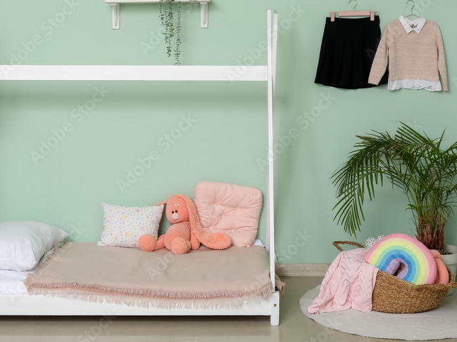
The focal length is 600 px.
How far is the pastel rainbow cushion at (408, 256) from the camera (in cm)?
307.8
